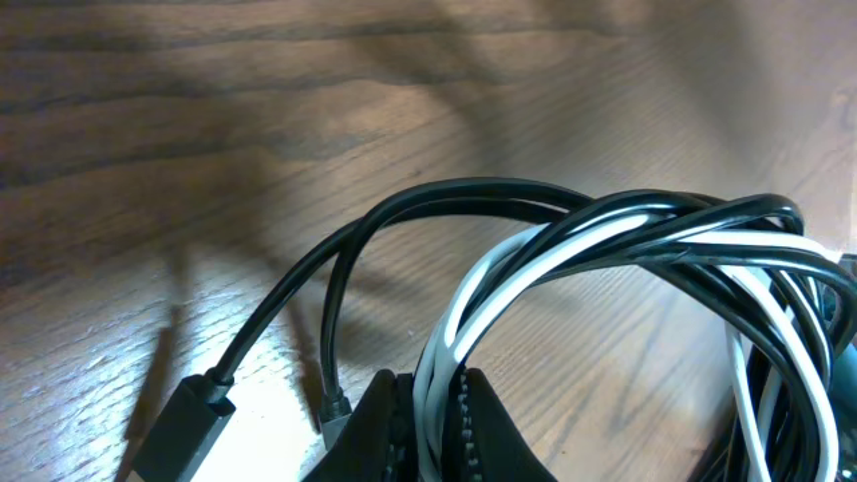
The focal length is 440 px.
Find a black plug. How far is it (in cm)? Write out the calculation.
Location: (192, 421)
Edge pixels: (158, 416), (209, 448)
Span in pixels = sqrt((209 - 158)**2 + (448 - 416)**2) = 60 px
Actual span ~ 1.6 cm
Distance from the camera = focal length * actual span / span in pixels = 440 * 1.6 / 60 = 11.7 cm
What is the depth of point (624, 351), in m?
0.278
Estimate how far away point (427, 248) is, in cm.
16.7
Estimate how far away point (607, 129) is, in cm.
23.6
